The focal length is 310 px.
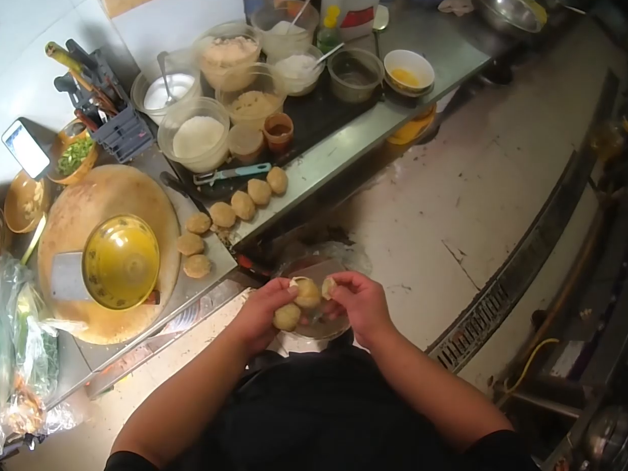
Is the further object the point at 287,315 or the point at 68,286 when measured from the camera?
the point at 68,286

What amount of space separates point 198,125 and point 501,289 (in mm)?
1673

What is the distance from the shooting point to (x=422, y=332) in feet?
4.690

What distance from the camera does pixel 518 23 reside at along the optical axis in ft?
2.747

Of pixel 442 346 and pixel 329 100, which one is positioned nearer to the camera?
pixel 329 100

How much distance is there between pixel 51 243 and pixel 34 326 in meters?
0.223

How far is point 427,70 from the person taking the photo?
73.2 centimetres

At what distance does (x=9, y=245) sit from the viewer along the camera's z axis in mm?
549

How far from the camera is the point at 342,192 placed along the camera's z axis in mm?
1160

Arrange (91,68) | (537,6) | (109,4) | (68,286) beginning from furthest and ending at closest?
(537,6) > (68,286) > (91,68) > (109,4)

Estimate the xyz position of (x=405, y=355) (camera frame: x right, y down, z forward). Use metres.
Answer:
(0.132, 0.170, 0.407)

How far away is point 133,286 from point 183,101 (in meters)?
0.434

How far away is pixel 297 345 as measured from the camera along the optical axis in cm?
136.8

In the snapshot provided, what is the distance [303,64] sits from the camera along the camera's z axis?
0.700 metres

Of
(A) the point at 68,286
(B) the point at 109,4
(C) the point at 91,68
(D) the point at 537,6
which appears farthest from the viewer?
(D) the point at 537,6

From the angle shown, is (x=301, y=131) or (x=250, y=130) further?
(x=301, y=131)

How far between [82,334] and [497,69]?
2043 millimetres

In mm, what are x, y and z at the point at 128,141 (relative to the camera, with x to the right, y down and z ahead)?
(-453, -229, 641)

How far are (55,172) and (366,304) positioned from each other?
813 millimetres

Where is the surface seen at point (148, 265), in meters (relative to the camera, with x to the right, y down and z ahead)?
(-0.337, 0.064, 0.573)

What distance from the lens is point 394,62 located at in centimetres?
73.3

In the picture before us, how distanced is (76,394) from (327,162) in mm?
1141

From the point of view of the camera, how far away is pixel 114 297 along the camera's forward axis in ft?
1.740
